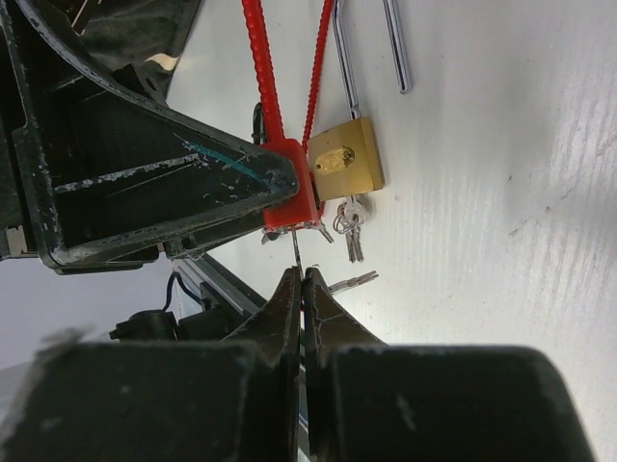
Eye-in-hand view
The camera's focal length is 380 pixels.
### Order the point at (378, 34) and the point at (543, 148) by distance to the camera: which is closest?
the point at (543, 148)

### So which is further, the point at (1, 163) or the point at (242, 283)?
the point at (242, 283)

### How far back from the lens is the point at (570, 372) (centimetres)?
16.3 cm

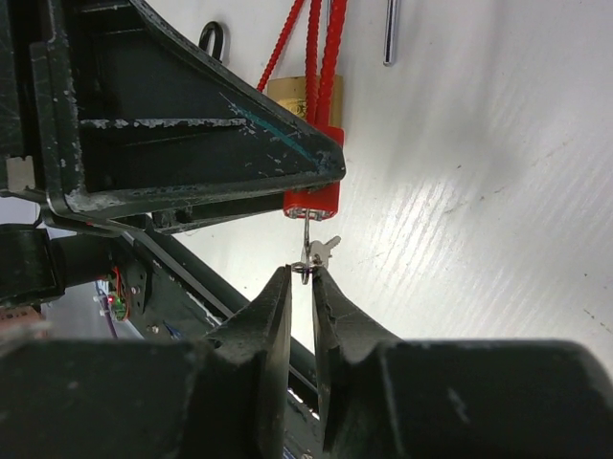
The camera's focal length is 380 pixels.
### Order the point at (403, 379) and the point at (413, 298) by distance to the camera: which is closest?
the point at (403, 379)

### So which is further, the point at (52, 182) or the point at (476, 207)?
the point at (476, 207)

### How far back from the lens is the point at (222, 255) (centimetres)?
34.7 cm

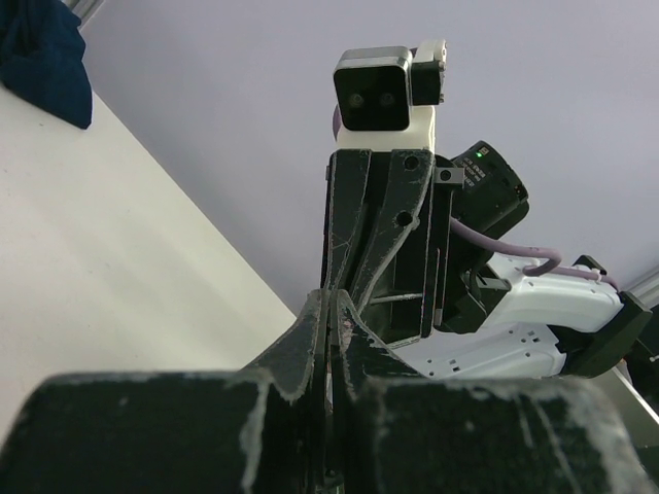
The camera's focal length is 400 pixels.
### Order the point at (407, 54) and the point at (73, 228) by distance to the camera: which is closest?
the point at (407, 54)

### So which is further, the point at (222, 100) or the point at (45, 83)?
the point at (222, 100)

### How far back from the lens is the point at (532, 371) (centimetres)?
45.5 cm

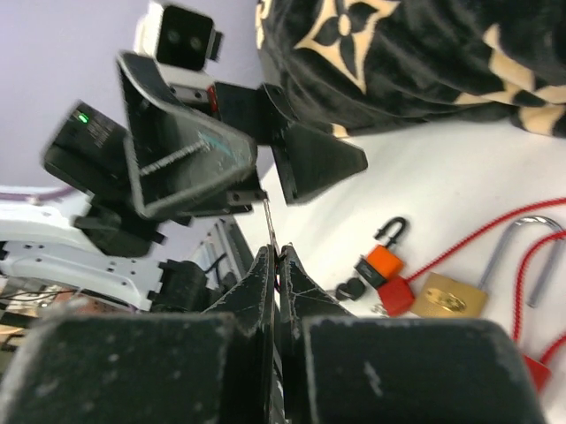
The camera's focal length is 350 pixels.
### Order the point at (28, 102) and the point at (555, 222) by distance to the camera: which is closest?
the point at (555, 222)

### So which is further, the point at (493, 102) or the point at (373, 132)?
the point at (373, 132)

### How far back from the lens is the point at (539, 163) (centimetres)?
32.6 cm

